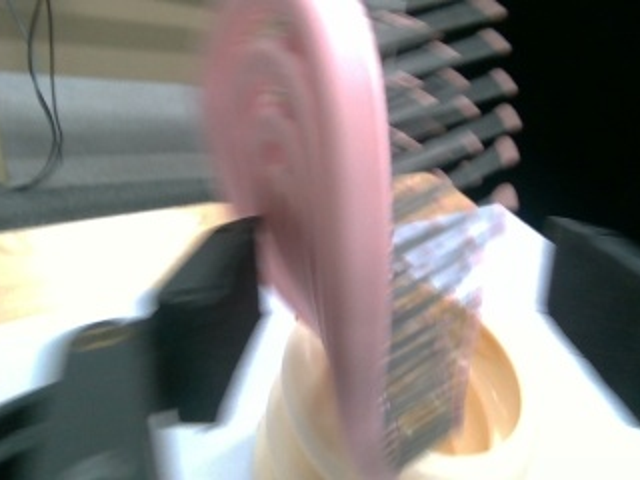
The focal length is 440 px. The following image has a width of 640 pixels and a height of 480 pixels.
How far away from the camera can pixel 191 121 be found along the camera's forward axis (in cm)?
193.7

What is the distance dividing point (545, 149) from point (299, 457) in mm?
1087

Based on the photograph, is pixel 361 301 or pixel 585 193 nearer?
pixel 361 301

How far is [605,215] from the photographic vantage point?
0.967 meters

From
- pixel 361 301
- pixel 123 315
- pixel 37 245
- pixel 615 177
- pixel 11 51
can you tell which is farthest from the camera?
pixel 11 51

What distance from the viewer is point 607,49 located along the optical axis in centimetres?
88.8

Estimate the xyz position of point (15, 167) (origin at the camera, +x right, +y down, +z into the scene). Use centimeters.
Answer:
(-94.0, -22.6, 143.1)

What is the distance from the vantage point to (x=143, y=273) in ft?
1.006

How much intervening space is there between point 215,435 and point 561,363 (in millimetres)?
258

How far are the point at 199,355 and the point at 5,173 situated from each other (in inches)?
63.94

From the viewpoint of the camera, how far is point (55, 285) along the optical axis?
28.7 centimetres

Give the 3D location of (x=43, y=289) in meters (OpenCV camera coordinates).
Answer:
(-0.169, 0.030, 0.282)

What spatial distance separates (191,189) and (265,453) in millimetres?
1474

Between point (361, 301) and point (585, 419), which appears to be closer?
point (361, 301)

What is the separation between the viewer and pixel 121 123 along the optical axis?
1.779m

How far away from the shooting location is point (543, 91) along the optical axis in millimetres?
1006

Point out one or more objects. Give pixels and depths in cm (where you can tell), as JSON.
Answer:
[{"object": "cup", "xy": [501, 387], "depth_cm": 16.5}, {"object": "pink hairbrush", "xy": [305, 201]}]

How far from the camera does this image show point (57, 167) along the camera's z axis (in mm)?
1484
